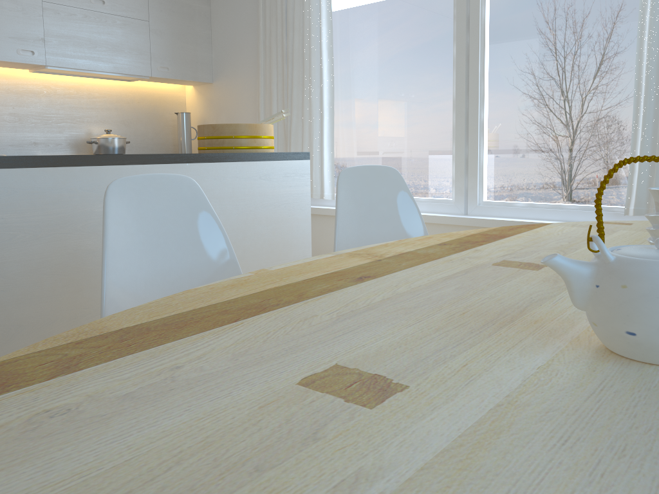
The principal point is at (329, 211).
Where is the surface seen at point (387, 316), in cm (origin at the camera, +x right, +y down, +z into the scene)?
(8, 14, 76)

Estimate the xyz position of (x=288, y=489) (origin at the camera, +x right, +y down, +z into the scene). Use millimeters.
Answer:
(-27, 182, 372)

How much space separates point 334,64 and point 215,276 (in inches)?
116

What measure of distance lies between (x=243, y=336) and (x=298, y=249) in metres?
2.16

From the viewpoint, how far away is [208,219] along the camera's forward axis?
149cm

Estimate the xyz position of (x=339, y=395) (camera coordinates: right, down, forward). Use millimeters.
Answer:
(9, 167, 516)

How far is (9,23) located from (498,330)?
390 cm

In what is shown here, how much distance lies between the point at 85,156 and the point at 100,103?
110 inches

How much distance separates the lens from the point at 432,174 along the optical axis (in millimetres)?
3702

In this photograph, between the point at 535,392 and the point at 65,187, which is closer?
the point at 535,392

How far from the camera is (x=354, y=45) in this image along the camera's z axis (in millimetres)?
4006

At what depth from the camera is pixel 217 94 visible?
15.9ft

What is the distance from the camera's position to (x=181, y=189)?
1.45 meters

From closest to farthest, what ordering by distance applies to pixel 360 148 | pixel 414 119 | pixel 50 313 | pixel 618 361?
1. pixel 618 361
2. pixel 50 313
3. pixel 414 119
4. pixel 360 148

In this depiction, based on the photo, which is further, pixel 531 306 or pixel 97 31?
pixel 97 31

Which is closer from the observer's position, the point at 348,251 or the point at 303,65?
the point at 348,251

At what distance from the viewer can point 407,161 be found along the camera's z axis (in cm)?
381

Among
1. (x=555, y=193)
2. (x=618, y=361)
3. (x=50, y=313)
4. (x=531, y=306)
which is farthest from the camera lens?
(x=555, y=193)

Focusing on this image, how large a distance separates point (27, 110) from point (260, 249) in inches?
98.9

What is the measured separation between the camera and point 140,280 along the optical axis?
1321 mm

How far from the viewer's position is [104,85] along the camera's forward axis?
178 inches

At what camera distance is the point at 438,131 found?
144 inches

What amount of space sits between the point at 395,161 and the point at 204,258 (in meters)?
2.57
